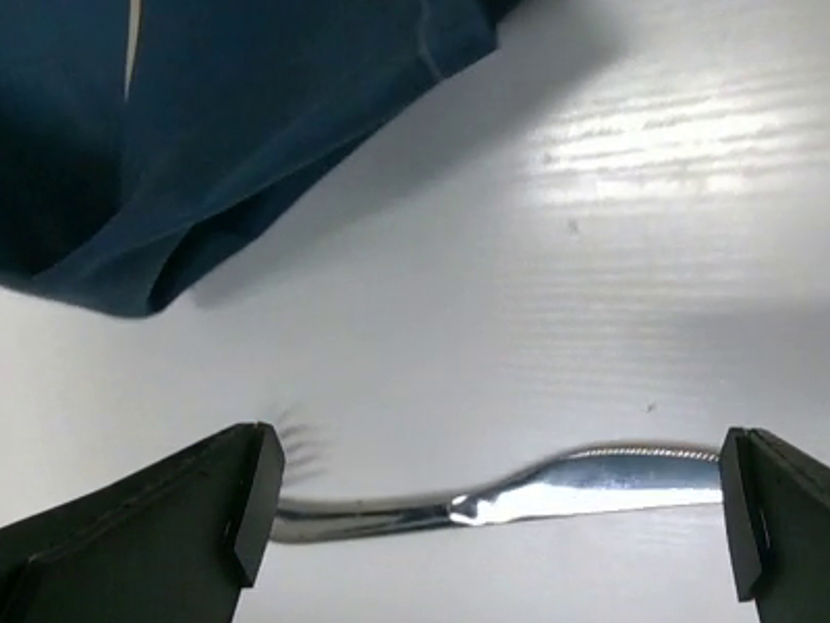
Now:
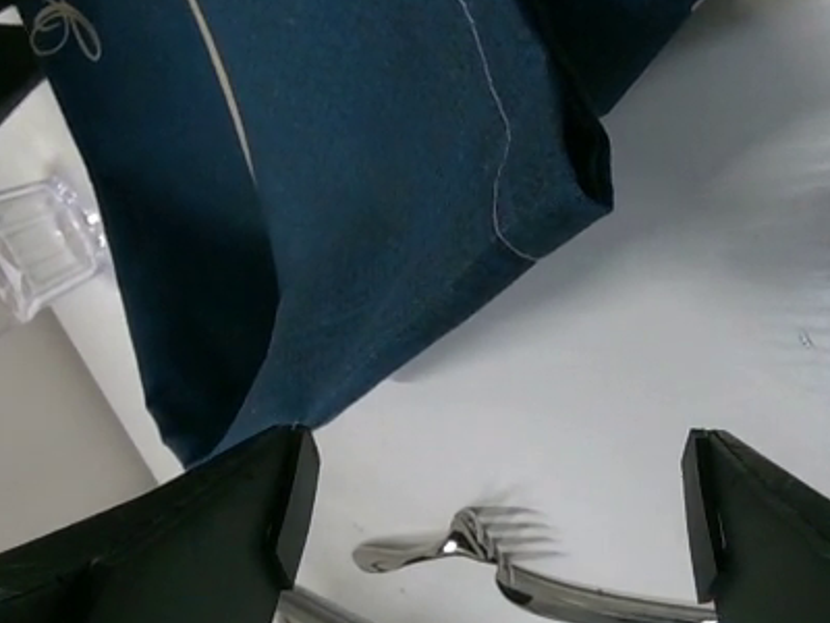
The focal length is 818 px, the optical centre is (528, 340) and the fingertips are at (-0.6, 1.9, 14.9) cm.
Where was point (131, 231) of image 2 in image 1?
out of view
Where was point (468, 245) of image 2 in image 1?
[394, 59]
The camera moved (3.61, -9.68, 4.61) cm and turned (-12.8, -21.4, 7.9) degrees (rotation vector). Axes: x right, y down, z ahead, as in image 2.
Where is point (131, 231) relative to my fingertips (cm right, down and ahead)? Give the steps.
In image 1: out of view, so can't triangulate
Depth by eye ≈ 31.8 cm
Right of the camera ≈ -15.6 cm
Down from the camera ≈ -4.3 cm
Offset = (right, down, depth) − fingertips = (-15.6, -4.3, 31.8) − (-0.6, 1.9, 14.9) = (-15.0, -6.2, 16.9) cm
Between the fingers? no
